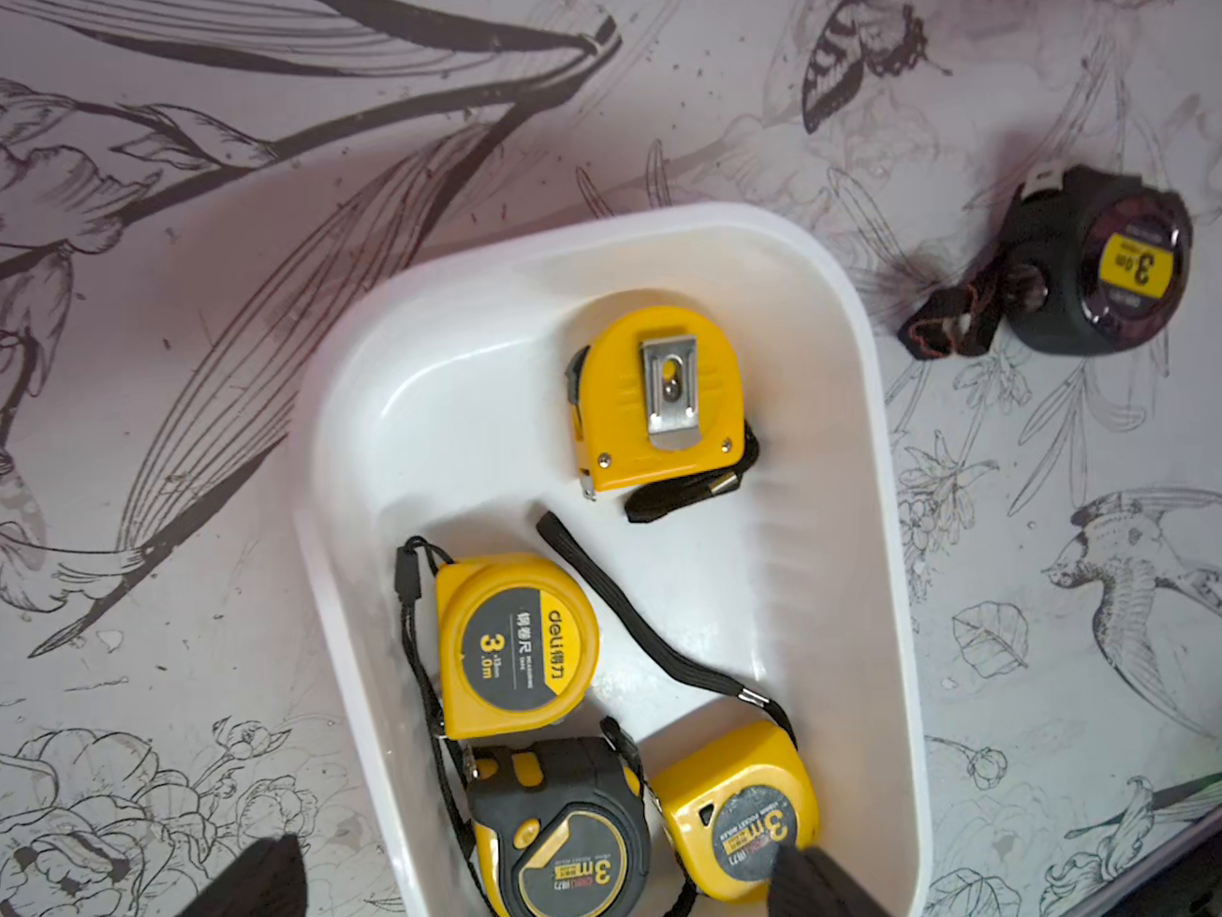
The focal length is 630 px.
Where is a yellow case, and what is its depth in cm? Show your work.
Location: (743, 780)
Opposite edges: (675, 844), (810, 783)
Size in the image = √((810 - 675)² + (844 - 783)²) = 148 px
Actual size ≈ 5.6 cm
Depth = focal length · actual size / size in the image = 630 · 5.6 / 148 = 23.8 cm
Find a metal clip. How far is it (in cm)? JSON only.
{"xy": [668, 355], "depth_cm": 20.3}
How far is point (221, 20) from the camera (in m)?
0.189
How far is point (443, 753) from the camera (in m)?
0.233
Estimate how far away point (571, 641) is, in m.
0.209
